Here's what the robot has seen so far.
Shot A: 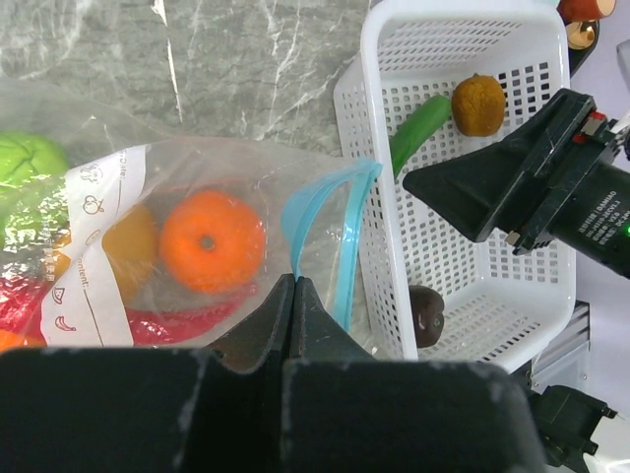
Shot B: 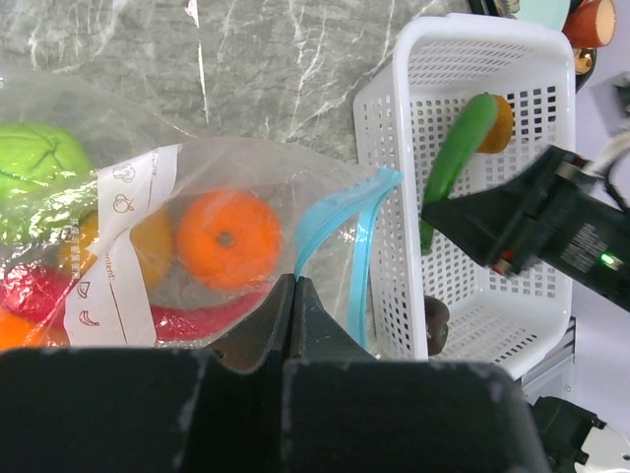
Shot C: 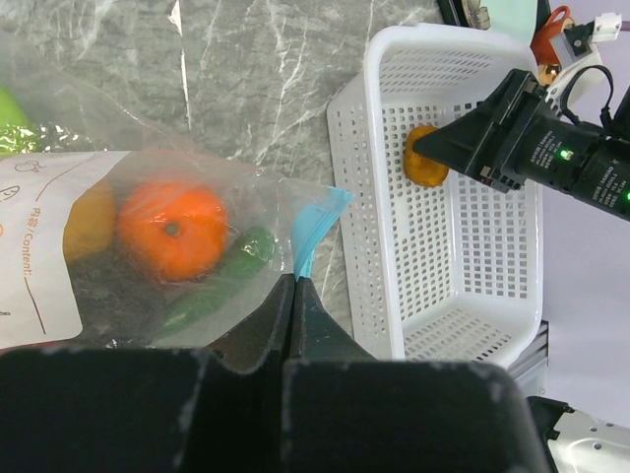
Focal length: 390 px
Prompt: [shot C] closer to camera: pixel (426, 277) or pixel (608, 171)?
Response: pixel (608, 171)

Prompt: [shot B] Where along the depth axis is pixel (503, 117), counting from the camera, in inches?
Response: 16.6

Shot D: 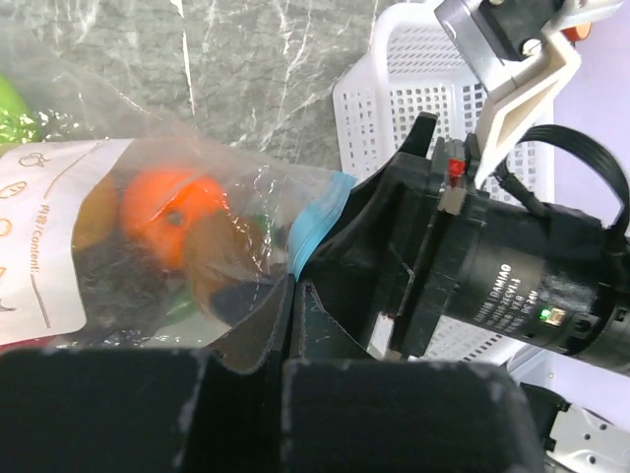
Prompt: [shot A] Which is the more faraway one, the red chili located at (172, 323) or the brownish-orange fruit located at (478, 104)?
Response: brownish-orange fruit

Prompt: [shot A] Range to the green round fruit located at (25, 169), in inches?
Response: 8.5

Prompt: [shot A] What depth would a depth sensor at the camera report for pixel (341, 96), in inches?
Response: 13.8

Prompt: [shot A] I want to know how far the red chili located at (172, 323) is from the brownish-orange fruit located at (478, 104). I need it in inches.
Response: 14.6

